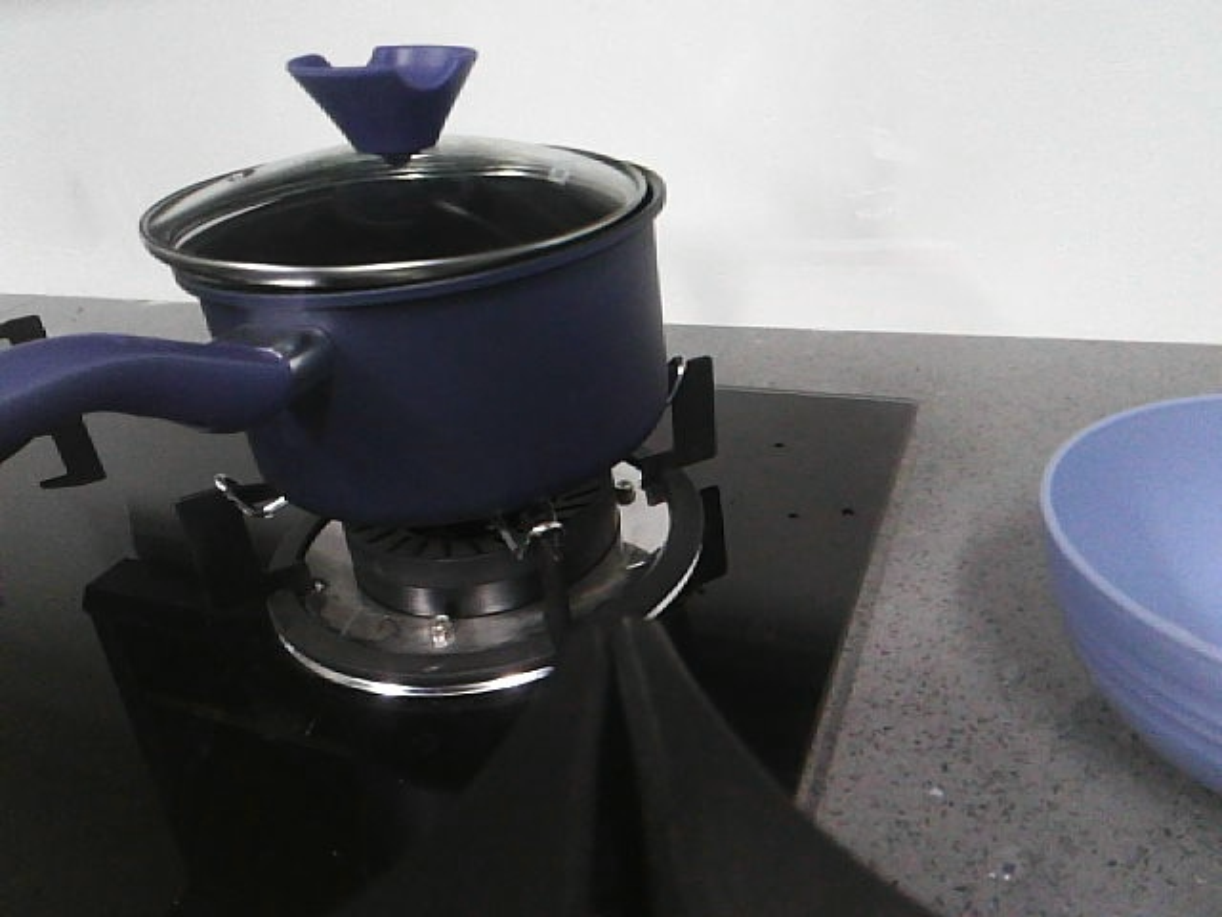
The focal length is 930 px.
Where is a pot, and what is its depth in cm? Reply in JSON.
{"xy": [434, 310], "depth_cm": 26.5}
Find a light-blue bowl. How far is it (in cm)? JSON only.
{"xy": [1131, 495], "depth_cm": 30.1}
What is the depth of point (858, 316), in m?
0.579
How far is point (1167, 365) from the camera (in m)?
0.486
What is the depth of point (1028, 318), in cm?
54.4
